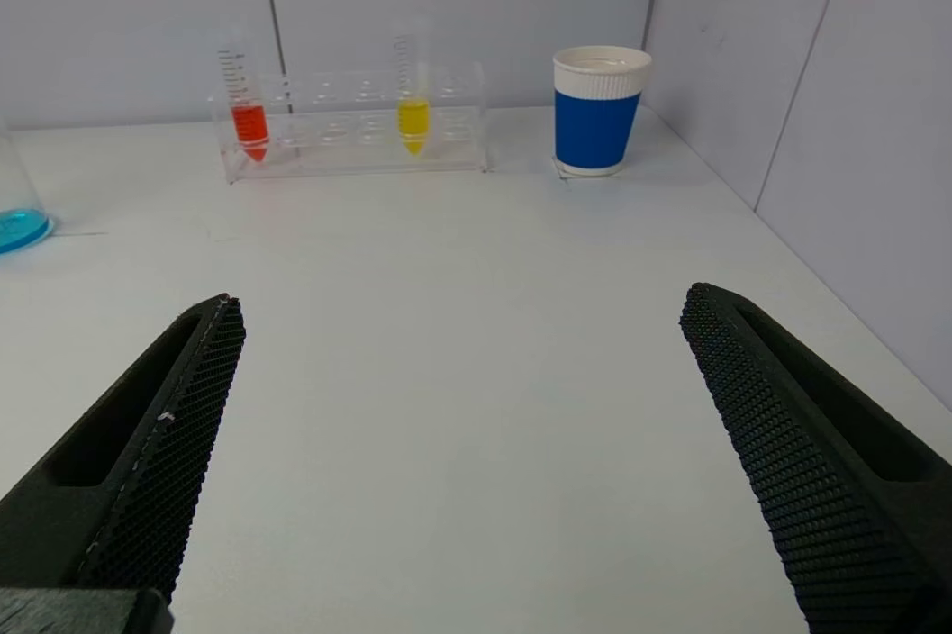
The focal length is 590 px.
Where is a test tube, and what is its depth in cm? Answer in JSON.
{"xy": [239, 70], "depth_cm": 49.0}
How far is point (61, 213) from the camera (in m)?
0.498
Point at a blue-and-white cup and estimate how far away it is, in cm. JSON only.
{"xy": [599, 70], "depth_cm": 44.5}
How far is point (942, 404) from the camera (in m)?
0.286
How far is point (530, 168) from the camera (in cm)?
52.5
